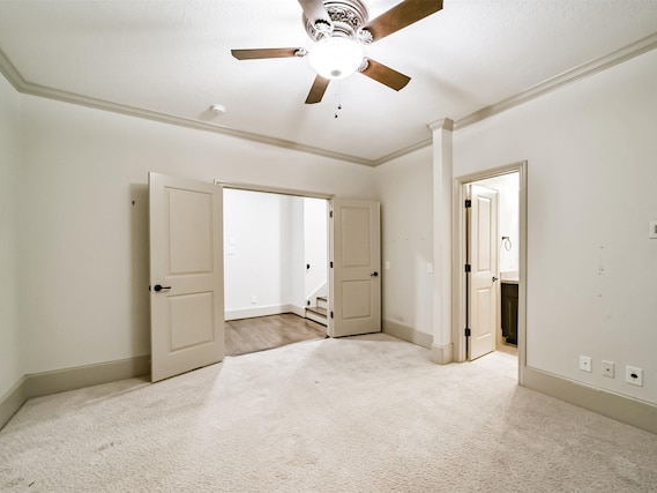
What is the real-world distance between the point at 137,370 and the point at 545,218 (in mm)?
4102

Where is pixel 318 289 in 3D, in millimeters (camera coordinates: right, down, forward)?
(-191, 817, 5758)

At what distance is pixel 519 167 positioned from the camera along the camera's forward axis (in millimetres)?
2759

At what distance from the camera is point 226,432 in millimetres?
2085

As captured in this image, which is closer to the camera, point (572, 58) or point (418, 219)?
point (572, 58)

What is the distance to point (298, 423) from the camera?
2183 millimetres

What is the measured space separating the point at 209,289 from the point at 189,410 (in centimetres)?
125

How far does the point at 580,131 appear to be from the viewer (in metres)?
2.37

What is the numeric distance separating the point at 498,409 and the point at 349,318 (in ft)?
7.51

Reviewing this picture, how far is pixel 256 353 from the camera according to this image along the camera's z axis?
3.68m

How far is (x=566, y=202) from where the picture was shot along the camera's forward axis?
245cm

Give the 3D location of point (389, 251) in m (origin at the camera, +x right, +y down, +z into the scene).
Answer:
(0.92, 0.07, 4.49)

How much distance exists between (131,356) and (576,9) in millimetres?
4428

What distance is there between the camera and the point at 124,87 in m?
2.65

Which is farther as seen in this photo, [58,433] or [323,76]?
[58,433]

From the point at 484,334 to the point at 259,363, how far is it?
2.65 metres

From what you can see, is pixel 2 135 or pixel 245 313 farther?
pixel 245 313

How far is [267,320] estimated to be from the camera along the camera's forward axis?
5.52m

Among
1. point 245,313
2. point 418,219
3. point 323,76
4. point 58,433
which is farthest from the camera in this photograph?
point 245,313

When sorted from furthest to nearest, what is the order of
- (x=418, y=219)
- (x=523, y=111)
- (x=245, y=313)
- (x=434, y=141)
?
(x=245, y=313), (x=418, y=219), (x=434, y=141), (x=523, y=111)

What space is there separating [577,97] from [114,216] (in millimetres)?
4220

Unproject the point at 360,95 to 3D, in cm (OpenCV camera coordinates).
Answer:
(30, -137, 274)

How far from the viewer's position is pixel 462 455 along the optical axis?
1.81 m
